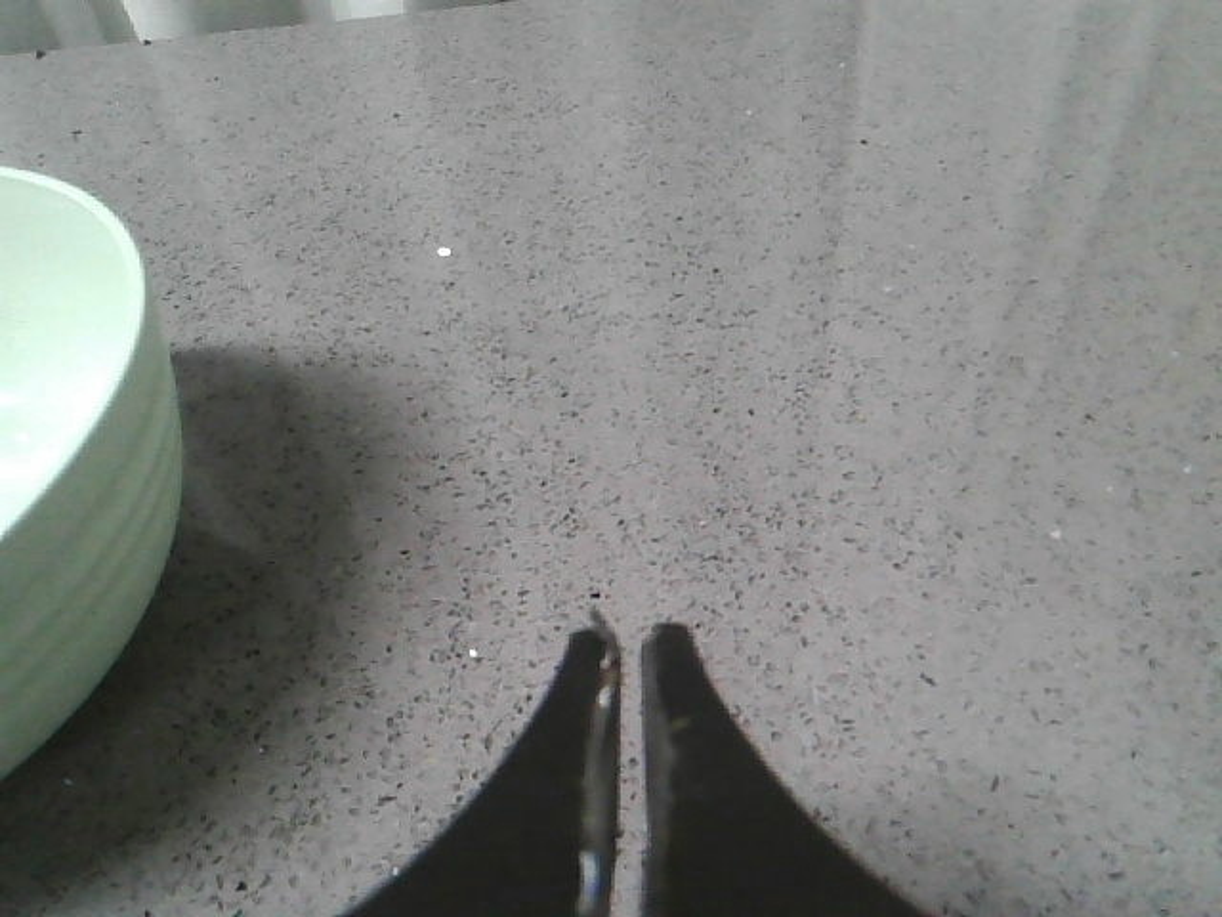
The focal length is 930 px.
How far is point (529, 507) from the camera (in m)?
0.284
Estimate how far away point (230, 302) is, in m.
0.370
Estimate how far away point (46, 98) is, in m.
0.516
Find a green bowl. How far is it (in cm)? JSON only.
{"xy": [90, 438], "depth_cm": 18.0}
